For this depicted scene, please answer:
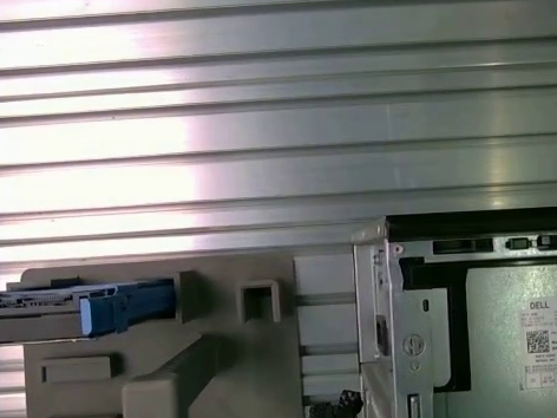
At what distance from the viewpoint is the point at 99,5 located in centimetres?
40.2

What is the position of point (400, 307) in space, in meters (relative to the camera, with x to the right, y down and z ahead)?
(0.053, 0.042, 0.196)

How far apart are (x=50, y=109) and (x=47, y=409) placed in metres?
0.241

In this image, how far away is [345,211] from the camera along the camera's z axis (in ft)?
1.221

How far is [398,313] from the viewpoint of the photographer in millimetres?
196

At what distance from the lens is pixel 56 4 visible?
406mm

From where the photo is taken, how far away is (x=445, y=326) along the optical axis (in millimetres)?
195

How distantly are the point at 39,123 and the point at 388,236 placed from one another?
325 millimetres

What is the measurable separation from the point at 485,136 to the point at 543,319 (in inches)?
8.04

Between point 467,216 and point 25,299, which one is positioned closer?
point 467,216

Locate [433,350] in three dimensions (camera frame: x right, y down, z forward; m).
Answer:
(0.067, 0.061, 0.194)

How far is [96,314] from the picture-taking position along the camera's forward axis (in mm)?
216

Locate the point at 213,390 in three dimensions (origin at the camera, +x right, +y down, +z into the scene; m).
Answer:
(-0.051, 0.142, 0.360)

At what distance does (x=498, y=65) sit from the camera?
1.229 ft

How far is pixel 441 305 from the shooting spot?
0.196 m

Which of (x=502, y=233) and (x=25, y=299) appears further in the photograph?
(x=25, y=299)

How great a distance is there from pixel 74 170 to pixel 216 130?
0.121 metres

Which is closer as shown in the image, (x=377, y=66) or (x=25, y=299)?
(x=25, y=299)

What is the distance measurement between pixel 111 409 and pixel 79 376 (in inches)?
1.41

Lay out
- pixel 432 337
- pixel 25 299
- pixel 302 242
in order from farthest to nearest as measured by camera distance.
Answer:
pixel 302 242 → pixel 25 299 → pixel 432 337

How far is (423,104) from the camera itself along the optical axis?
1.233 feet

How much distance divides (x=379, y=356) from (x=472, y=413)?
13.2cm

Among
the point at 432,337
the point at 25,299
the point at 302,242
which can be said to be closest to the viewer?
the point at 432,337
